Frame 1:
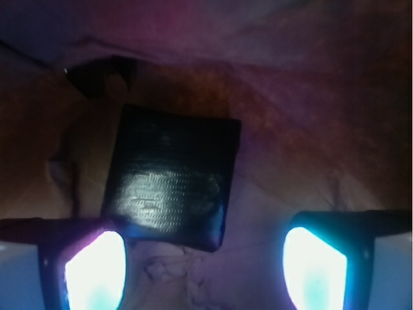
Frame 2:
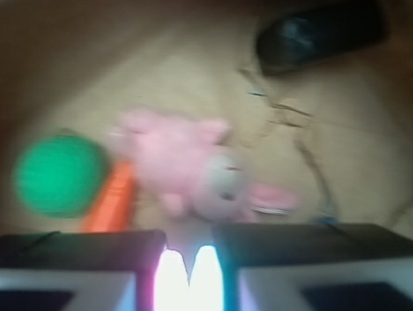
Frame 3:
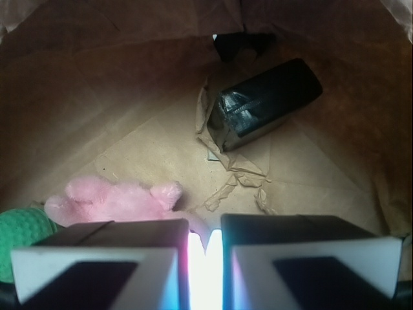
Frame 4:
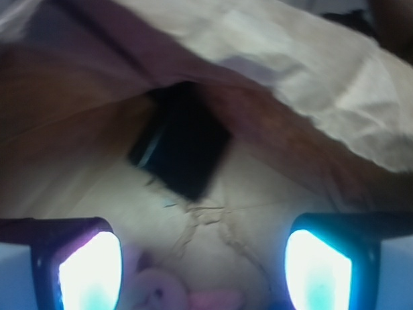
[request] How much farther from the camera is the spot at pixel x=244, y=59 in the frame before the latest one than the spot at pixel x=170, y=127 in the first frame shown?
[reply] 68 mm
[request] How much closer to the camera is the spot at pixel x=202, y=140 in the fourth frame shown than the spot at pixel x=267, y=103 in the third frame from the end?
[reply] 49 mm
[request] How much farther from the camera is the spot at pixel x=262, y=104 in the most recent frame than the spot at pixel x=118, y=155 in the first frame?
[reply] 63 mm
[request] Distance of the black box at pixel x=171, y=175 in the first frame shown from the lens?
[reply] 74 mm
